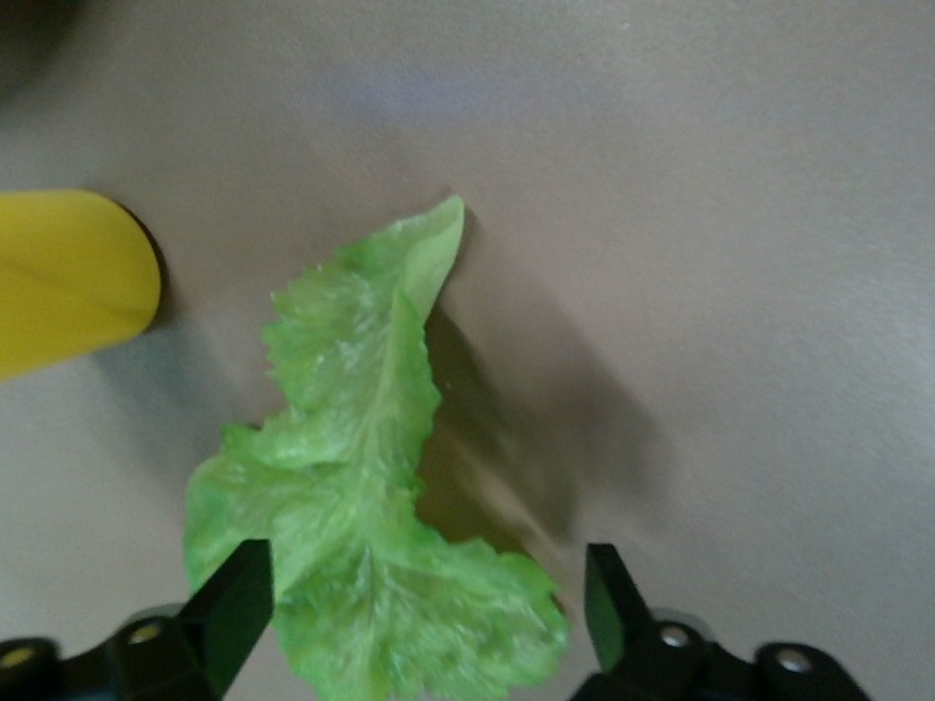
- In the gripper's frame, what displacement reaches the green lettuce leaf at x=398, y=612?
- Left 0.012 m / down 0.021 m / forward 0.008 m
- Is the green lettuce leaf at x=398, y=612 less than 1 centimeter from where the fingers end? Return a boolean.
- False
